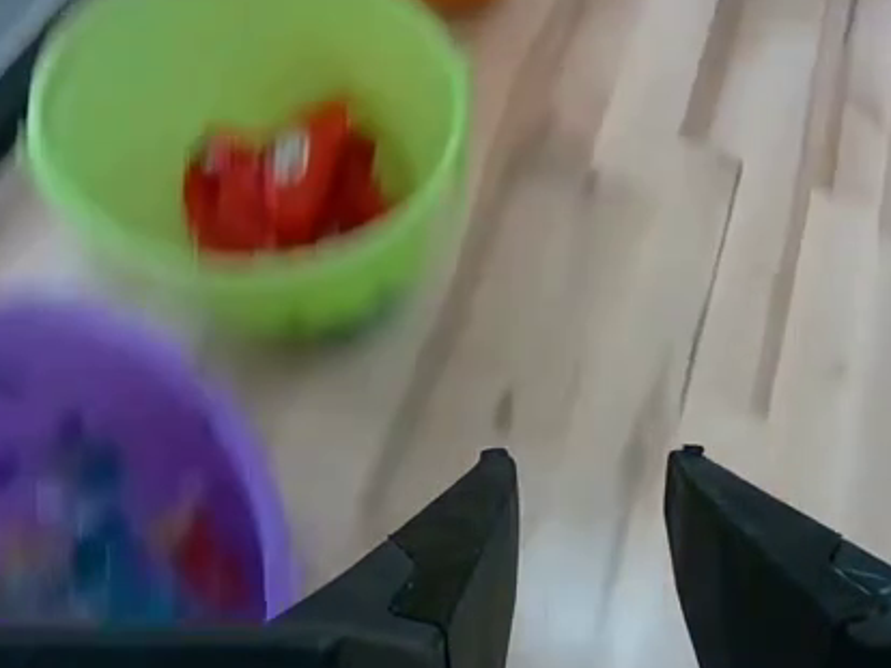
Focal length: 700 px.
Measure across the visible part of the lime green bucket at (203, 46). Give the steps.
Actual size: about 14.3 cm
Edge pixels: (26, 149), (463, 149)
Size in the image = 463 - 26 = 437 px
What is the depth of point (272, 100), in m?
0.323
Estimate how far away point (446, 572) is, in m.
0.068
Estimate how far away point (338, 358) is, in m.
0.334
